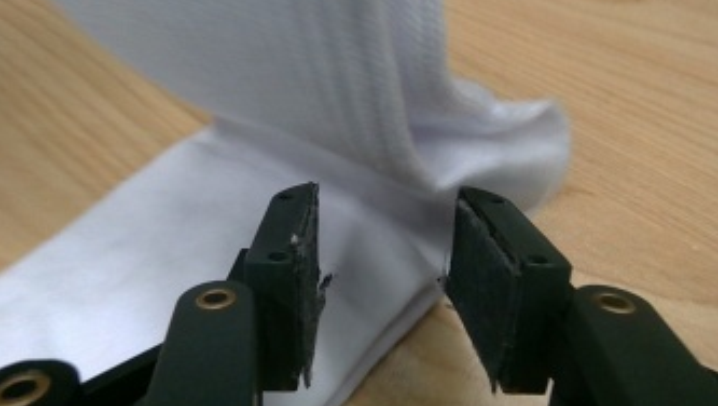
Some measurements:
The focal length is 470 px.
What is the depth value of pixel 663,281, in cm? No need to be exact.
12 cm.
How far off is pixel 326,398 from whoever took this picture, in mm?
95 mm.
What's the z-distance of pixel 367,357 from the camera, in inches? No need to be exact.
4 in.
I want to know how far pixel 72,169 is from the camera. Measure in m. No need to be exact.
0.14 m.
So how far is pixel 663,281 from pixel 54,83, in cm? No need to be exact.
19 cm.
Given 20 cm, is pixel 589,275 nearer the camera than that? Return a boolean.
True
